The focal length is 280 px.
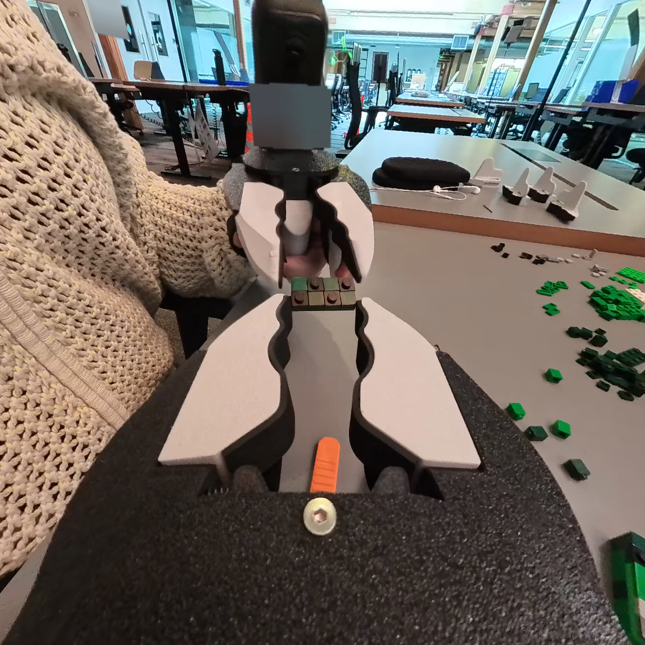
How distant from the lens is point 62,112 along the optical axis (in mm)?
181

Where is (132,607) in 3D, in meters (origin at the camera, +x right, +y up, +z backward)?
(-0.027, -0.040, -0.040)

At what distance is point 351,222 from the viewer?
0.555 feet

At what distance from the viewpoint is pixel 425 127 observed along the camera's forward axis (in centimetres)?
240.1

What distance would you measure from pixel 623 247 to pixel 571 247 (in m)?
0.071

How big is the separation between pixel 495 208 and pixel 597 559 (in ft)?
1.749

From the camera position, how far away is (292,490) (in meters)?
0.179

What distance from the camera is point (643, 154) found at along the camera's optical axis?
8.213 ft

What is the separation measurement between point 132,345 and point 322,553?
25.7 centimetres

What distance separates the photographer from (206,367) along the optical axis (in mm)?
86

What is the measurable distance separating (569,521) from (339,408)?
0.581 ft

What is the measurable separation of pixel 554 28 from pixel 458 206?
7.368m

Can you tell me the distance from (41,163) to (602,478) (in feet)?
1.314

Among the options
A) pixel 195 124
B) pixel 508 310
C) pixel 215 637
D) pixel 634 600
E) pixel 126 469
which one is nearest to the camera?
pixel 215 637

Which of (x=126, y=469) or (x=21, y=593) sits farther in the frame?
(x=21, y=593)

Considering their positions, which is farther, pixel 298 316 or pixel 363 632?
pixel 298 316

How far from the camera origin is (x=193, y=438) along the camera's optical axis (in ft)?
0.217

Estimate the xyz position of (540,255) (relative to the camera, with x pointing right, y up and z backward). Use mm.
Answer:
(342, 107, -442)

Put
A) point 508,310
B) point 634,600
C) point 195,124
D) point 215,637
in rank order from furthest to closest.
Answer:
point 195,124, point 508,310, point 634,600, point 215,637

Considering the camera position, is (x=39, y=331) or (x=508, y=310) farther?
(x=508, y=310)

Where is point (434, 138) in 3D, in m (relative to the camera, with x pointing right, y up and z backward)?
(0.499, 0.822, -1.248)

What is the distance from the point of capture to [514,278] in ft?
1.285

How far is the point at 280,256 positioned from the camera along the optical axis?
14.6 cm
